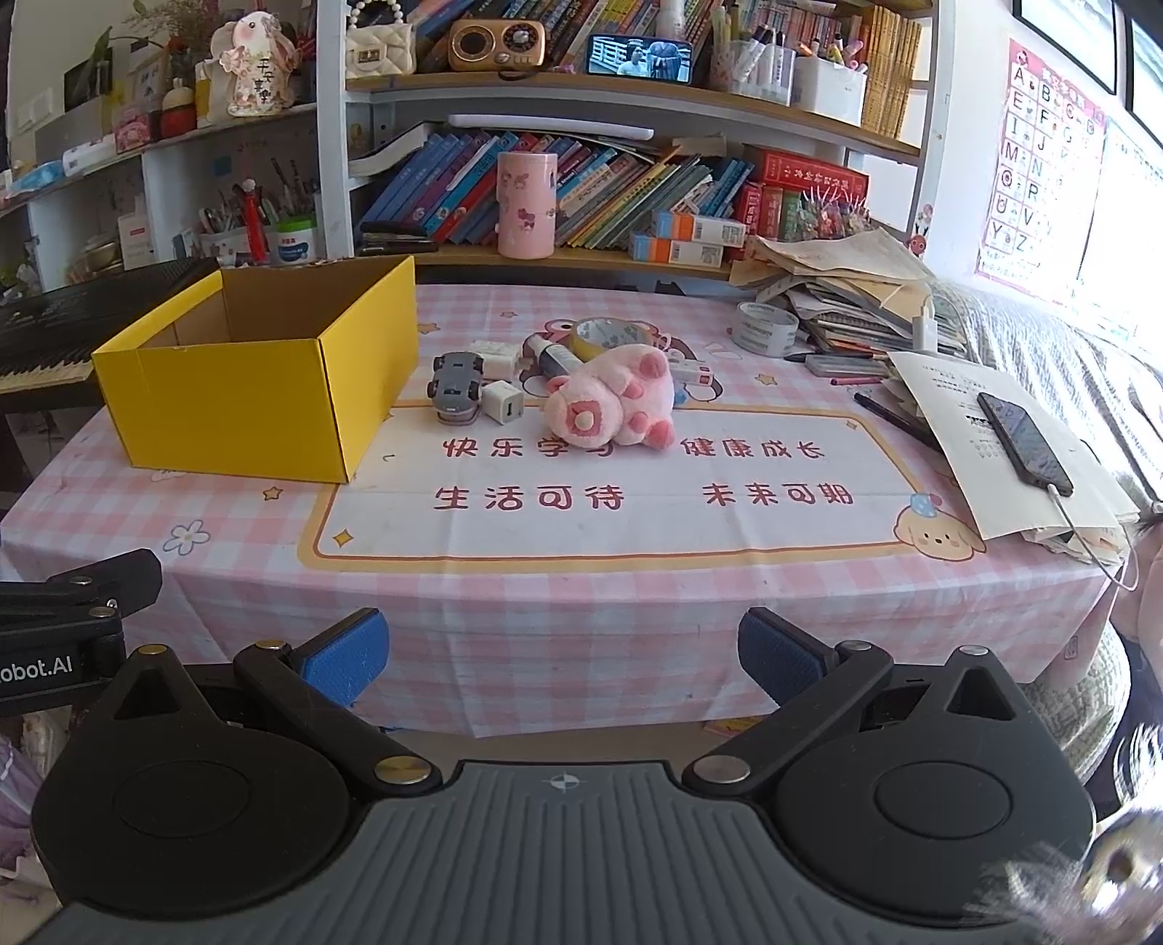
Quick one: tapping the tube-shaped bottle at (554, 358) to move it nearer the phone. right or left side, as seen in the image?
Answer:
Left.
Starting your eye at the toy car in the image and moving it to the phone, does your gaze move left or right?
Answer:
Right.
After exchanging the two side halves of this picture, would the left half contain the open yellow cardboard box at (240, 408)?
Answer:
No.
